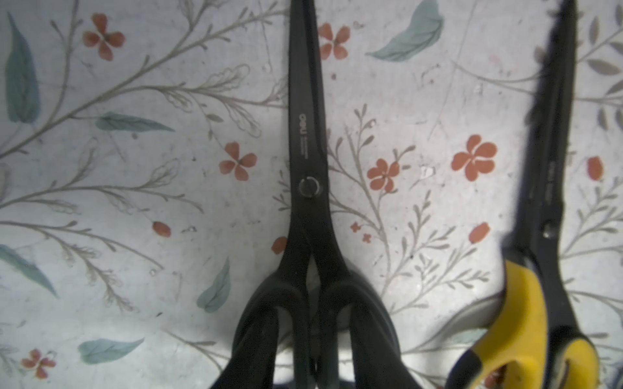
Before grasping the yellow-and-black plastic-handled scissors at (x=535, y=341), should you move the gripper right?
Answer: yes
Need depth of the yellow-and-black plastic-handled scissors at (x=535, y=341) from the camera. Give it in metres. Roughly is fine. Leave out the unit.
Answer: 0.08
